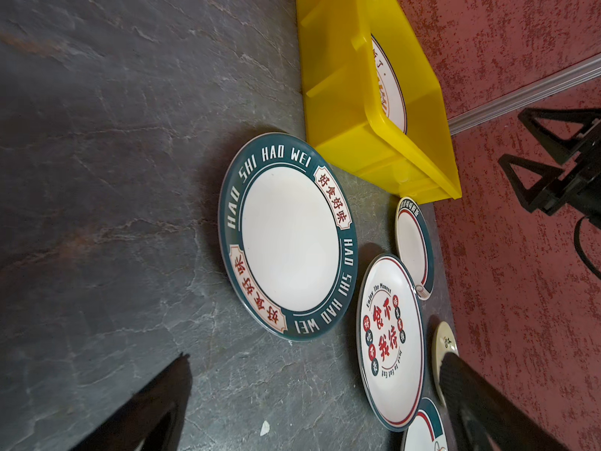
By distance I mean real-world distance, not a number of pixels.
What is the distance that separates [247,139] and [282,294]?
0.443ft

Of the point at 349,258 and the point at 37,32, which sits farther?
the point at 349,258

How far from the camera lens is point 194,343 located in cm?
17.0

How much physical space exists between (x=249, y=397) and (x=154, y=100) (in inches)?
8.28

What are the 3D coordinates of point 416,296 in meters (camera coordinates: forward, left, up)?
(0.405, -0.191, -0.109)

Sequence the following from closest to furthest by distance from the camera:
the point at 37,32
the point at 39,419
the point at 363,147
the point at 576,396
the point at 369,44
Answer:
the point at 39,419
the point at 37,32
the point at 369,44
the point at 363,147
the point at 576,396

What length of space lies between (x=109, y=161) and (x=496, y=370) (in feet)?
2.786

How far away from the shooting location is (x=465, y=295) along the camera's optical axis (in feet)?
2.209

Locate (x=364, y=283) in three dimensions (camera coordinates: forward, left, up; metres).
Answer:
(0.293, -0.076, -0.064)

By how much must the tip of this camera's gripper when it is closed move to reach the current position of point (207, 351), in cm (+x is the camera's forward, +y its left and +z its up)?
(8.0, 6.8, -3.0)

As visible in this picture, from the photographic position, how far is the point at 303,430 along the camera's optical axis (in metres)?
0.220

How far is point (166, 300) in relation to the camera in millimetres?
164

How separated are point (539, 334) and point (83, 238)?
2.733 feet

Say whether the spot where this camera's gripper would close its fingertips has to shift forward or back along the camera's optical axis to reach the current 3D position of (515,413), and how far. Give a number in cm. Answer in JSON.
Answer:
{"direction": "back", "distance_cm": 3.2}

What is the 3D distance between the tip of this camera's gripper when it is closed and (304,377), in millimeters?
159

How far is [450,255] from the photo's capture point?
0.711 m

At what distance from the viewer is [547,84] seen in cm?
57.7

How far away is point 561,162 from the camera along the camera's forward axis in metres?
0.255

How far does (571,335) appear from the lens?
0.525 metres

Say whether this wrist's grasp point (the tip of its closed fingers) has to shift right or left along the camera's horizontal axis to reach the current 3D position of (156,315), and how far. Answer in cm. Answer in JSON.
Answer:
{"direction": "left", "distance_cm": 9.2}

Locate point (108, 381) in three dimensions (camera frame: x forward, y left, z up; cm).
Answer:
(13.8, 9.9, -7.5)

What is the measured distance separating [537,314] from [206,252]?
0.760 meters

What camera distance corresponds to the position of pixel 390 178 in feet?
1.280

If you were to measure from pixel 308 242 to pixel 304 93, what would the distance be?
175 millimetres

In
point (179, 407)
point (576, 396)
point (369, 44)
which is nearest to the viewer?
point (179, 407)
